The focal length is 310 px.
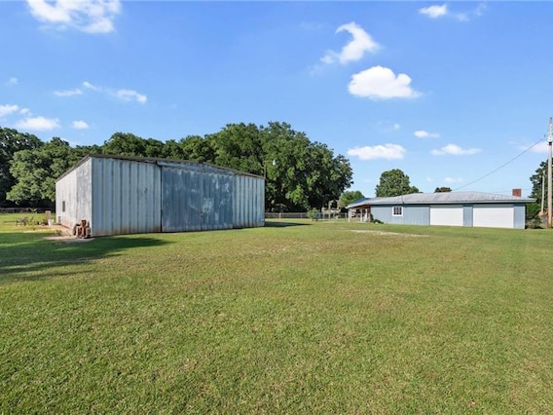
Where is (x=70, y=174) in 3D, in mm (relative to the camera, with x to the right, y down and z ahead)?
(-12341, -1958, 18085)

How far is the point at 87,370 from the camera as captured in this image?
2.58m

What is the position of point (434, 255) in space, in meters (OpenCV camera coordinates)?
(4.65, 1.42, 9.30)

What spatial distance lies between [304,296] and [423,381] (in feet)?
7.46

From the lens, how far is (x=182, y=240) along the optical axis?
1196 cm

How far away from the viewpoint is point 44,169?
4352 centimetres

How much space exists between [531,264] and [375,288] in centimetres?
568

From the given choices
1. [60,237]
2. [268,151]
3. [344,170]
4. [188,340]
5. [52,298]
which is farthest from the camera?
[344,170]

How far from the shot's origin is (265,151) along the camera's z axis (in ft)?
147

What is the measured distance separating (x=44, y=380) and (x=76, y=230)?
12787 millimetres

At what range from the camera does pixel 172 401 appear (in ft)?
7.44

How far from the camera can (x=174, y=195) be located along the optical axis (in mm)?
16365

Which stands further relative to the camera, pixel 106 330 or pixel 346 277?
pixel 346 277

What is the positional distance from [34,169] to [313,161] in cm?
4074

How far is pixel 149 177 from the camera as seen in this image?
1531 centimetres

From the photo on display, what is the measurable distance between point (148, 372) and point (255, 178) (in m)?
18.8

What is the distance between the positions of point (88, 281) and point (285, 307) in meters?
3.46

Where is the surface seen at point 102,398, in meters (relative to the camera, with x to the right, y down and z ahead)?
(-1.29, 1.42, 2.25)

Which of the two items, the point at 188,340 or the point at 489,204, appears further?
the point at 489,204

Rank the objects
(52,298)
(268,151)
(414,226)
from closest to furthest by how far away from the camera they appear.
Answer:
(52,298)
(414,226)
(268,151)

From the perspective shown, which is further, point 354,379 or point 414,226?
point 414,226

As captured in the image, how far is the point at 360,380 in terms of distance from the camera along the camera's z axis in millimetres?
2639

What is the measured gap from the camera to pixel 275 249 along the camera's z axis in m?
9.65
